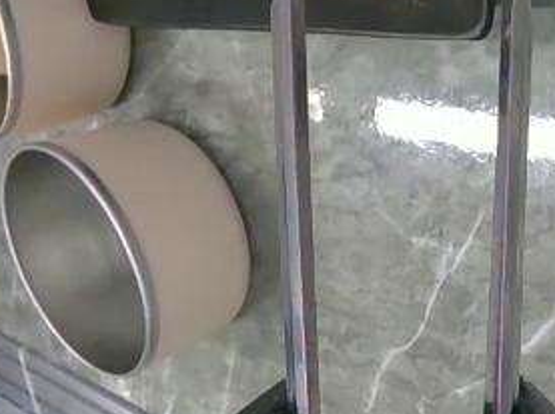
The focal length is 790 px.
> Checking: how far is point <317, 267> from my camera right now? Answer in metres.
Roughly 0.363m.
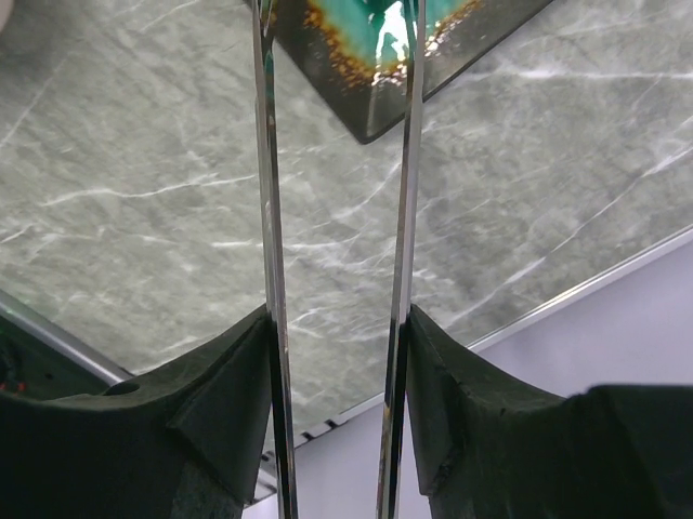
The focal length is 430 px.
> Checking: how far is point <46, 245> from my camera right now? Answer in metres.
Roughly 0.273m.
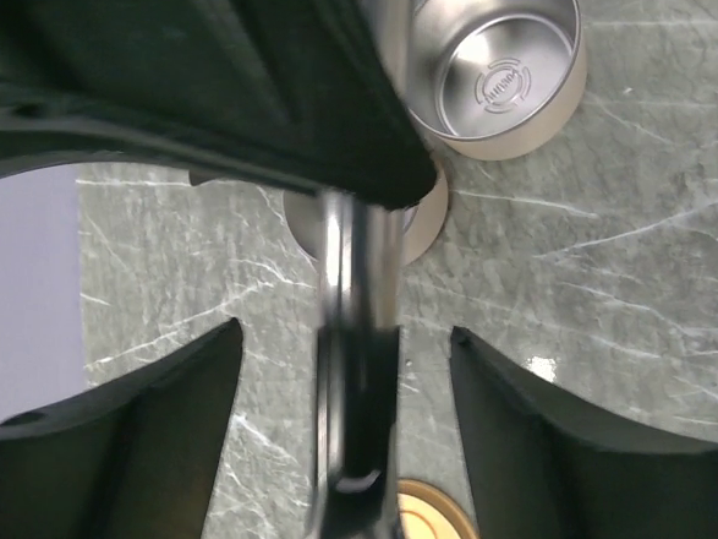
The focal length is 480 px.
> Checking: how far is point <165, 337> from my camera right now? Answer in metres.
Roughly 0.527m.
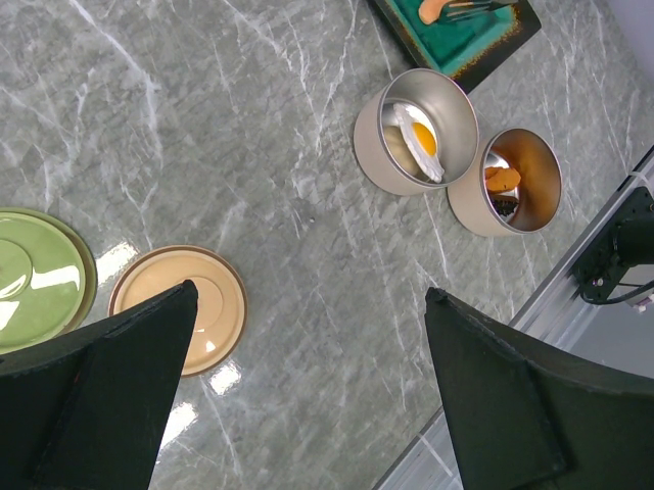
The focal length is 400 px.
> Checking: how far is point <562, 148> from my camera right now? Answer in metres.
Roughly 0.541m.
